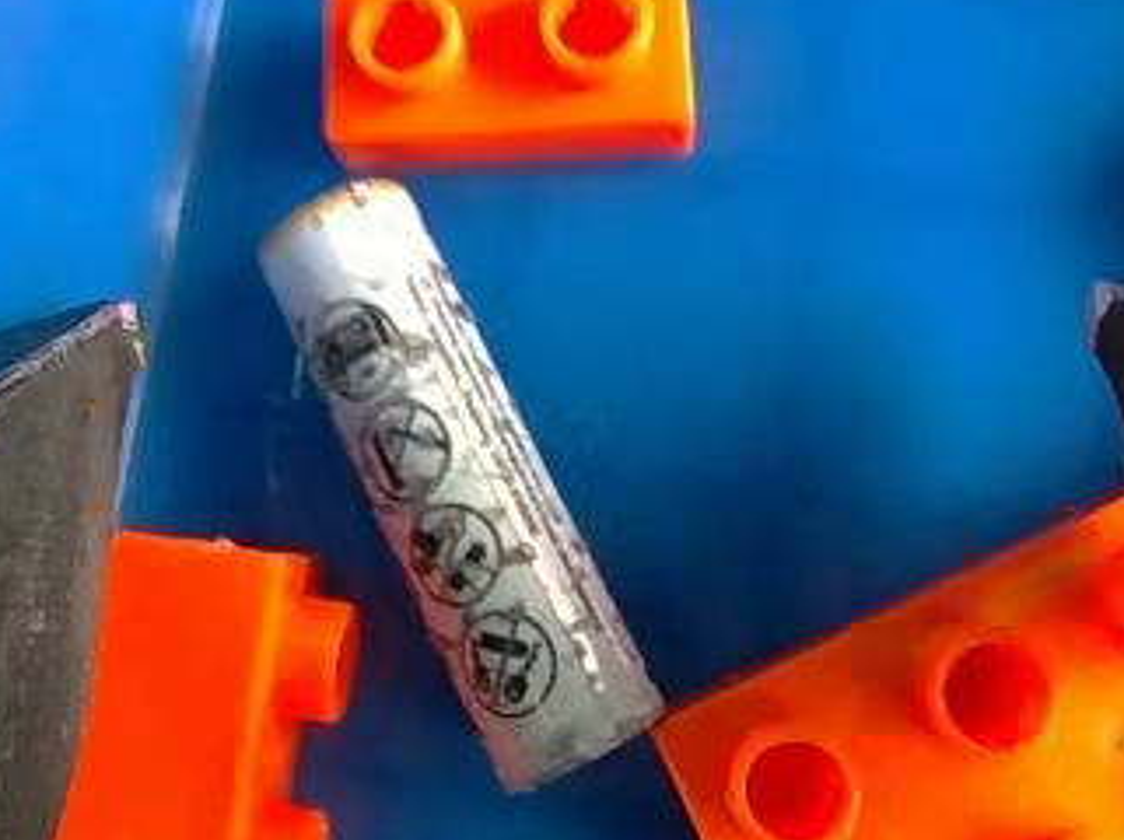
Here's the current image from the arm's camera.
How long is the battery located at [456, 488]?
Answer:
5.0 centimeters
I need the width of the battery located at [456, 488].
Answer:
1.4 centimeters
